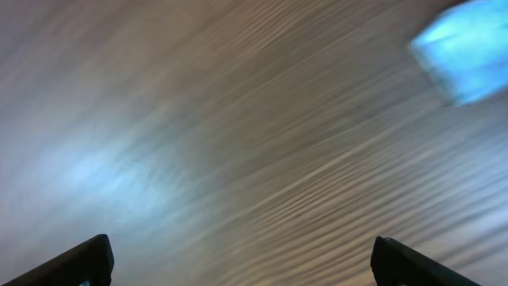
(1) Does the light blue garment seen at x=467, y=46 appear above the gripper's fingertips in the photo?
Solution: yes
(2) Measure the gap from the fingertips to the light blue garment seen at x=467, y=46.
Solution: ~250 millimeters
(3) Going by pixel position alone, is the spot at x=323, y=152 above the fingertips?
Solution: yes
